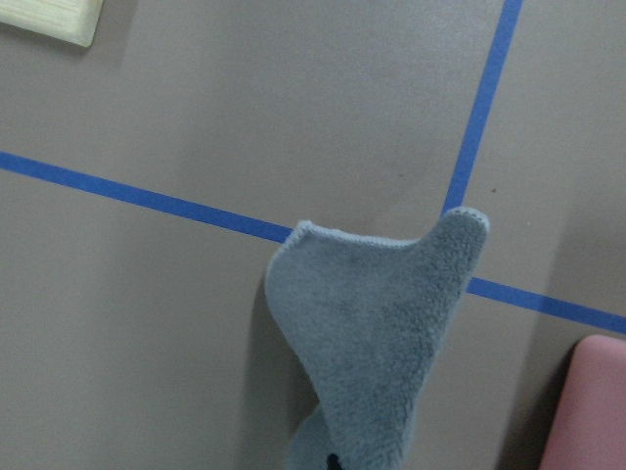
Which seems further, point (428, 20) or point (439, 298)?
point (428, 20)

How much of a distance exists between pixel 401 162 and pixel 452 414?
155 millimetres

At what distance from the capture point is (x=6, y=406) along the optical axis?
28.0 cm

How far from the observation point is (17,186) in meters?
0.270

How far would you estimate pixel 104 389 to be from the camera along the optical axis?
278 mm

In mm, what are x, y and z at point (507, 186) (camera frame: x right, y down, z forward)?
(112, -27, 263)

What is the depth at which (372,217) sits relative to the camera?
0.266 m

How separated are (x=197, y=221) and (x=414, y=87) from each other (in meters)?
0.149

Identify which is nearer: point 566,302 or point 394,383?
point 394,383

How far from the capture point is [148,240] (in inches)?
10.65

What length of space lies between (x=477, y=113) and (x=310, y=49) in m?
0.103

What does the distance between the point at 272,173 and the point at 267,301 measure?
0.075 meters

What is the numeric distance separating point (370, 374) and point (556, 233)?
17.1cm

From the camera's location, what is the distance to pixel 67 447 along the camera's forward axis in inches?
11.07

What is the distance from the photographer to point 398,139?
10.34 inches

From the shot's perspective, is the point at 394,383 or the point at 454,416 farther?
the point at 454,416

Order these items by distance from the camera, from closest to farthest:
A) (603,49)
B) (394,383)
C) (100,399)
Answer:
(394,383)
(603,49)
(100,399)

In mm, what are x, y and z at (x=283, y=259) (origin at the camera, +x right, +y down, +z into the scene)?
(-18, 15, 256)

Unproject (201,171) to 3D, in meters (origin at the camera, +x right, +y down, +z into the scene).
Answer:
(-0.066, -0.036, 0.267)

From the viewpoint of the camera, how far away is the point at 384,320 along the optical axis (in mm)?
165

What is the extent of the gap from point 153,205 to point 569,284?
0.822ft

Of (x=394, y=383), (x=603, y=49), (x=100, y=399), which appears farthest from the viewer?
(x=100, y=399)

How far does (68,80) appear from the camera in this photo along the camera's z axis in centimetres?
26.5
